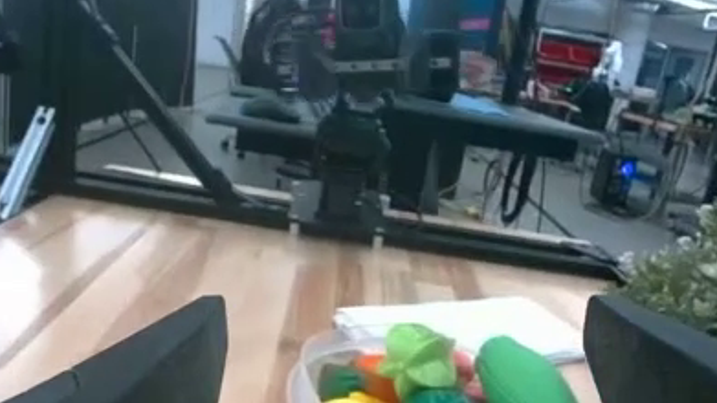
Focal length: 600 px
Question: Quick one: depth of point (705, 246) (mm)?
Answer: about 320 mm

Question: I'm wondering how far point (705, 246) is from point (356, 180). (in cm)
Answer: about 48.4 cm

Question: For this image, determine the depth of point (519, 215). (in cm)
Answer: about 158.1 cm

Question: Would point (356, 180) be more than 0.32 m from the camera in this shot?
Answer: yes

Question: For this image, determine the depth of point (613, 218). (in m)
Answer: about 4.362 m

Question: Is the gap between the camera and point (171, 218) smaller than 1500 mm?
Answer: yes

